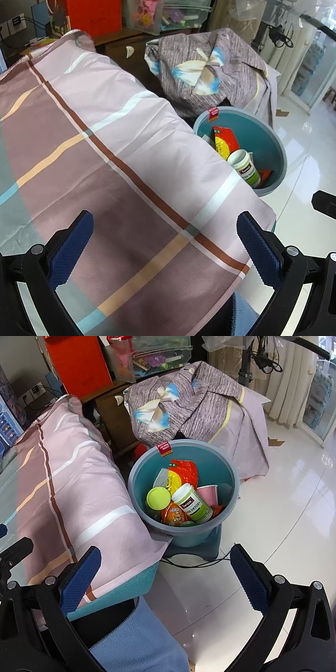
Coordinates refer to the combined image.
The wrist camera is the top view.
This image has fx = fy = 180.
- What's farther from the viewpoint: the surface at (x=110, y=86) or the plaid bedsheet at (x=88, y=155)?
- Of the surface at (x=110, y=86) and the plaid bedsheet at (x=88, y=155), the one with the larger depth is the surface at (x=110, y=86).
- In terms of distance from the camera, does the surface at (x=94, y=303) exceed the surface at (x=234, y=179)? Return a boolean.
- false
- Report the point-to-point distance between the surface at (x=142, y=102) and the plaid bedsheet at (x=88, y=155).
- distance from the surface at (x=142, y=102) to the plaid bedsheet at (x=88, y=155) is roughly 12.3 cm
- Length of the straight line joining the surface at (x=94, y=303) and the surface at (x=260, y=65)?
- Going straight from the surface at (x=94, y=303) to the surface at (x=260, y=65) covers 68.1 cm.
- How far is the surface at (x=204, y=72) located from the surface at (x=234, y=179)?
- As the crow flies, the surface at (x=204, y=72) to the surface at (x=234, y=179) is 29.4 cm.
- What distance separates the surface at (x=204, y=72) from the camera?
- From where the picture was taken, the surface at (x=204, y=72) is about 38.6 cm away.
